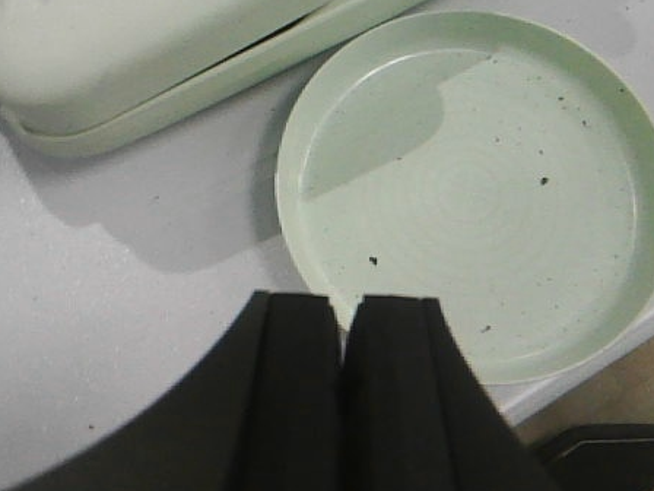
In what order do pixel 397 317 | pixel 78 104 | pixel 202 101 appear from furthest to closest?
pixel 202 101 > pixel 78 104 > pixel 397 317

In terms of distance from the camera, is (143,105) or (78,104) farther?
(143,105)

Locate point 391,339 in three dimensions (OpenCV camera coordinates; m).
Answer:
(0.009, 0.013, 0.102)

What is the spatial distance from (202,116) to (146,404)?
0.140 metres

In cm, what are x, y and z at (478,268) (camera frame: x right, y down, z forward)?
(7.1, 1.0, 33.4)

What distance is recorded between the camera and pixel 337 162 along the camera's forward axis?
34.7cm

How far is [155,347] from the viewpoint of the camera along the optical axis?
330 mm

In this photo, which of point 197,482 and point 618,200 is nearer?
point 197,482

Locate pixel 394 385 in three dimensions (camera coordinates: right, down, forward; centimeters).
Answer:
(0.9, 1.7, 9.1)

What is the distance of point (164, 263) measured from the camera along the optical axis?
340 millimetres

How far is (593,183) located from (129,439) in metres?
0.311

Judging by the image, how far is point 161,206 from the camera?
347 mm

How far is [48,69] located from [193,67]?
55 millimetres

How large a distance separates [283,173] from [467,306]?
104 millimetres

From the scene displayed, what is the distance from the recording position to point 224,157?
355 millimetres

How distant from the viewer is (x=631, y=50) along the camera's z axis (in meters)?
0.371

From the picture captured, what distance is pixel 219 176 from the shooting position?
35.2cm

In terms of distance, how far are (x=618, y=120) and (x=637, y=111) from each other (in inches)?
0.43

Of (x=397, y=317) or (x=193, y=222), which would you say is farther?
(x=193, y=222)

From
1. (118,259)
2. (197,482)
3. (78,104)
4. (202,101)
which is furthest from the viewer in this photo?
(118,259)

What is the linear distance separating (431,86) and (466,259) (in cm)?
9.0

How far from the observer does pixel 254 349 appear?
9.7cm

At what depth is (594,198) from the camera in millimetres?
343
